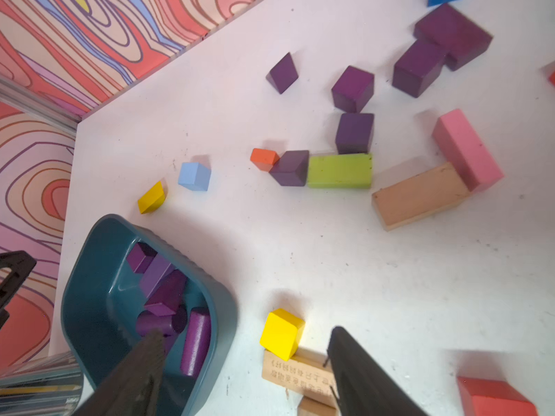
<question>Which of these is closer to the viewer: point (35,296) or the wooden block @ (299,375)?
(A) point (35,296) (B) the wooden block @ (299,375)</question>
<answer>(B) the wooden block @ (299,375)</answer>
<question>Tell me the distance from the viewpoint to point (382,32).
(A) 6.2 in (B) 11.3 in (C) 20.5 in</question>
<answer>(B) 11.3 in</answer>
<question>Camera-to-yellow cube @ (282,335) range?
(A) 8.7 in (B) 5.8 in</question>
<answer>(A) 8.7 in</answer>
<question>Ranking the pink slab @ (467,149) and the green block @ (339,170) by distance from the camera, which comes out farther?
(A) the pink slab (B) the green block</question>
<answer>(B) the green block</answer>
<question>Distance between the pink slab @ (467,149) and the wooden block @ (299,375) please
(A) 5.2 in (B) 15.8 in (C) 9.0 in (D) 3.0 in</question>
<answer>(C) 9.0 in</answer>
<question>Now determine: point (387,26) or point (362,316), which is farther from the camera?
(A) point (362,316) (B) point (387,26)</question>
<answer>(B) point (387,26)</answer>
